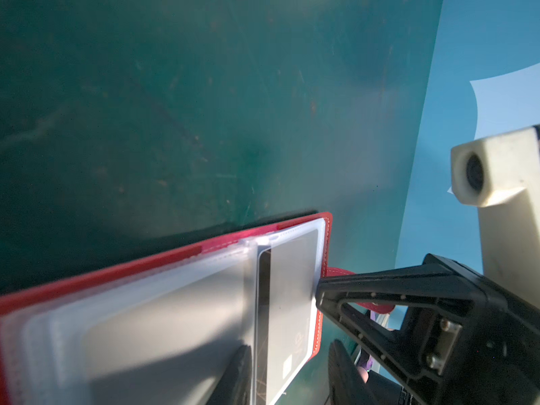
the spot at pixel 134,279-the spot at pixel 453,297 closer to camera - The spot at pixel 134,279
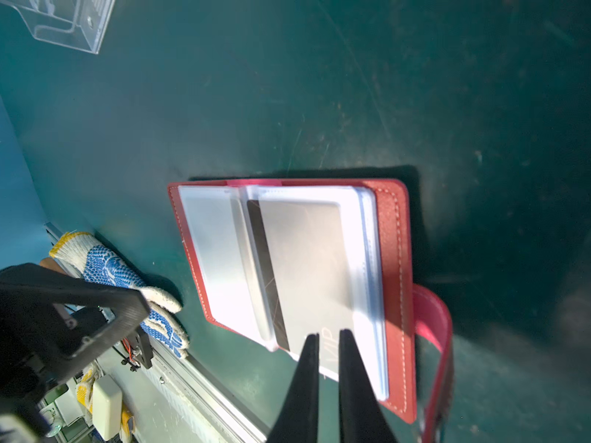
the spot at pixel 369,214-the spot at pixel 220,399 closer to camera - The spot at pixel 369,214
